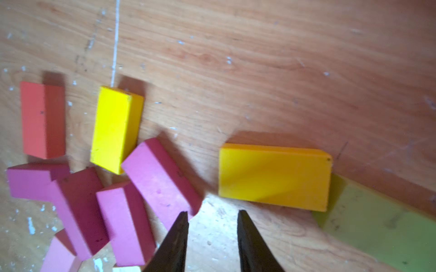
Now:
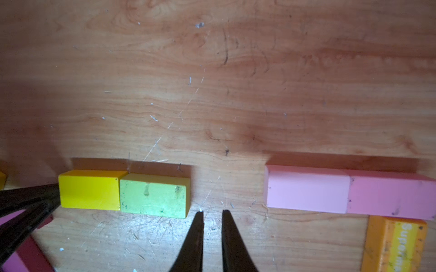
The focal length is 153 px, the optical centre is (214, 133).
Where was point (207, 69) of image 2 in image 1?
out of view
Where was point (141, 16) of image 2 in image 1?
out of view
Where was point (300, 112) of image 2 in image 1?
out of view
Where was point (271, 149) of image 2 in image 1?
out of view
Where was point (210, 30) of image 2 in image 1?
out of view
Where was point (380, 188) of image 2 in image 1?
out of view
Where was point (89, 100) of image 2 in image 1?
[311, 36]
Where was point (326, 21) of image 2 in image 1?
out of view
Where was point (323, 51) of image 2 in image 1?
out of view
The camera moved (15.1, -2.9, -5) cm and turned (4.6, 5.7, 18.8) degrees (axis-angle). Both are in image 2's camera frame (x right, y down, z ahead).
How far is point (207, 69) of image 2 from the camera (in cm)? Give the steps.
Match in image 1: out of view, so can't triangulate
Depth by eye ≈ 13.4 cm
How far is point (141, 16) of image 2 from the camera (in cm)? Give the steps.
Match in image 1: out of view, so can't triangulate
Depth by eye ≈ 13.7 cm
